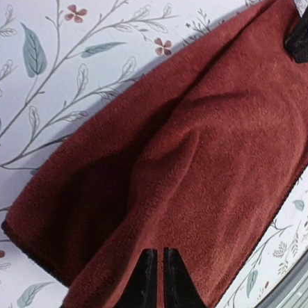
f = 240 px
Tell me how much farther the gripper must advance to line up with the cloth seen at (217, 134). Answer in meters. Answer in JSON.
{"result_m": 0.079}

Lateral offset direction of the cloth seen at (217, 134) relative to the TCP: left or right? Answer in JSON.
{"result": "right"}

